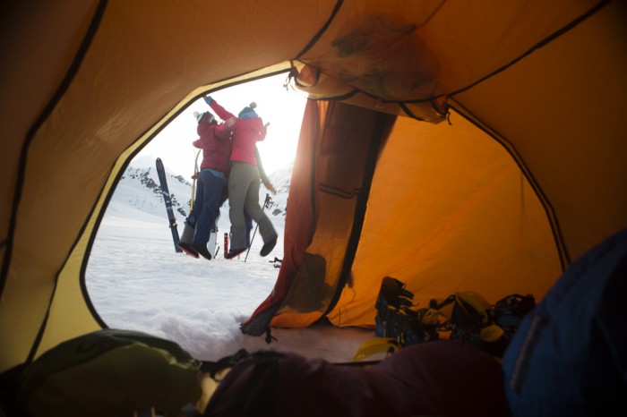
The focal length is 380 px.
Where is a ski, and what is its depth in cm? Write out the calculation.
Position in the image: (167, 203)
Opposite edges: (158, 157), (178, 251)
Span in pixels = sqrt((178 - 158)^2 + (251 - 157)^2) = 96 px
Real span: about 120.5 cm
Depth = focal length * real span / span in pixels = 380 * 120.5 / 96 = 477.0 cm
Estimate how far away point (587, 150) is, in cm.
151.6
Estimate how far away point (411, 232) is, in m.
2.17
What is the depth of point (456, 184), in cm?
207.5
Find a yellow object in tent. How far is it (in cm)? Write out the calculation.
Position in the image: (376, 348)
Opposite edges: (353, 356), (399, 343)
Span in pixels = sqrt((399 - 353)^2 + (356 - 343)^2) = 48 px
Real span: about 21.5 cm
Depth = focal length * real span / span in pixels = 380 * 21.5 / 48 = 170.2 cm
